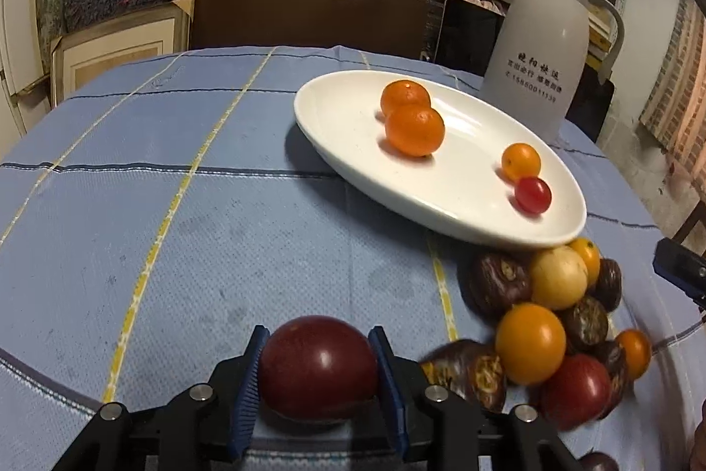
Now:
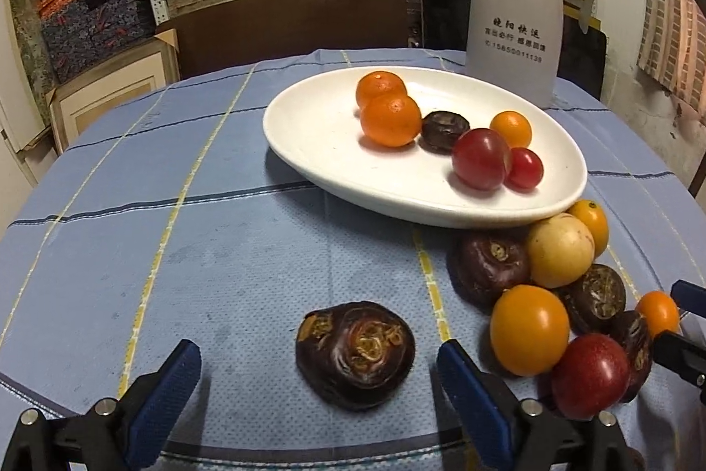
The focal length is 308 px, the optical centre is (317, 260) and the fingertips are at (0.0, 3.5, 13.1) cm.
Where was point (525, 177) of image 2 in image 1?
[535, 206]
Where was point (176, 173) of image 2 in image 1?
[189, 140]
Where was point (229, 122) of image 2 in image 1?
[246, 100]
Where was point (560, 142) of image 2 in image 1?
[565, 180]
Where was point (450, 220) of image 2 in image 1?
[469, 234]
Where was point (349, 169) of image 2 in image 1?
[374, 169]
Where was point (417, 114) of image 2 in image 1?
[441, 129]
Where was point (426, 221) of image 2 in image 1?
[446, 231]
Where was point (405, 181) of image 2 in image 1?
[427, 190]
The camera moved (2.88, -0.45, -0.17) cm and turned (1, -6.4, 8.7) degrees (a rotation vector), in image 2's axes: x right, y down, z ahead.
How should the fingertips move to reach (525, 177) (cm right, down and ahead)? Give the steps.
Match in image 1: (535, 206)
Lens distortion: too large to triangulate
Depth ≈ 16.7 cm
Right of the camera ≈ 14.0 cm
Down from the camera ≈ -5.6 cm
From the fingertips = (right, down, depth) − fingertips = (14.0, -5.6, 16.7) − (0.0, 3.5, 13.1) = (14.0, -9.1, 3.6) cm
Would the fingertips close on that exact spot? no
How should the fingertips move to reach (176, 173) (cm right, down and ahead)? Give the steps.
Match in image 1: (189, 140)
Lens distortion: noticeable, but triangulation still works here
Corrected for the turn = (189, 140) rotated by (-1, 6.4, -8.7) degrees = (213, 168)
Shift in x = 213 − 176 = 37 px
Pixels from centre = 213 − 317 = -104 px
Depth = (focal length × move right − pixels from centre × move ahead) ÷ shift = (308 × 2.88 − (-104) × (-0.17)) ÷ 37 = (887.04 − 17.68) ÷ 37 = 869.36 ÷ 37 = 23.5 cm
Right of the camera ≈ -12.0 cm
Down from the camera ≈ -7.4 cm
From the fingertips = (right, down, depth) − fingertips = (-12.0, -7.4, 23.5) − (0.0, 3.5, 13.1) = (-12.0, -10.9, 10.4) cm
Would the fingertips close on that exact spot? no
